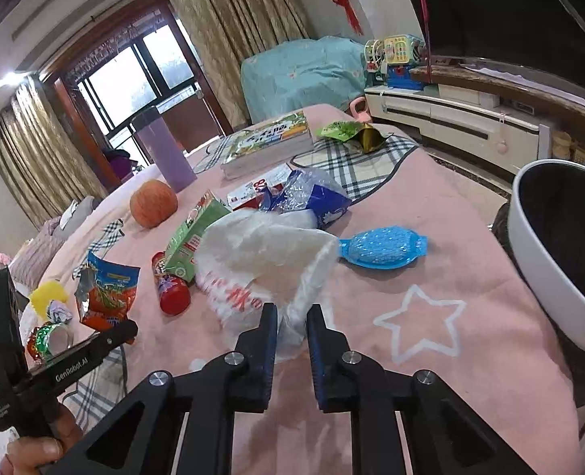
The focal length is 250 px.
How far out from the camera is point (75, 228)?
168.6 cm

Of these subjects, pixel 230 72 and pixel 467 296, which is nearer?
pixel 467 296

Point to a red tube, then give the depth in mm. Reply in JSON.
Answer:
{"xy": [171, 292], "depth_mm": 208}

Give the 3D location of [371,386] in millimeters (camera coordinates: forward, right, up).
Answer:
(62, 24, -45)

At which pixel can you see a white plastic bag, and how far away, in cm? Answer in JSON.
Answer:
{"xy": [259, 247], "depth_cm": 13.9}

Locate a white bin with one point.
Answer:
(525, 260)

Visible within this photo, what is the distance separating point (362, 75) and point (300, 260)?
1.722m

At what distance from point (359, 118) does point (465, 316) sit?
5.523ft

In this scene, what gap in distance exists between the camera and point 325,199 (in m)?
0.203

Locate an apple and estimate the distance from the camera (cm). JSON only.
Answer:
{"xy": [153, 209], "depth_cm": 38.5}

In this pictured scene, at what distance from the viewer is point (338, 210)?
21.8 centimetres

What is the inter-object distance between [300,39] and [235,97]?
0.915 m

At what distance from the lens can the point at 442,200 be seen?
191 millimetres

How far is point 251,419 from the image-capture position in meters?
0.120

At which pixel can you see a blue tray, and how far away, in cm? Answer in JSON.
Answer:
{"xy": [384, 245], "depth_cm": 16.6}

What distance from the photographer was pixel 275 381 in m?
0.136

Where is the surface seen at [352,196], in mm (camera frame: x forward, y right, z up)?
(249, 61, 43)

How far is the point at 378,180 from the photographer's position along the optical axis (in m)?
0.252

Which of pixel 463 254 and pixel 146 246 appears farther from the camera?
pixel 146 246

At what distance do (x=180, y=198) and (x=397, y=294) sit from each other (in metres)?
0.429

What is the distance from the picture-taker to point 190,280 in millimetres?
245

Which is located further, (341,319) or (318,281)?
(341,319)

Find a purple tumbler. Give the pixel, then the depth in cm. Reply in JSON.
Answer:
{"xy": [167, 151], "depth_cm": 44.1}
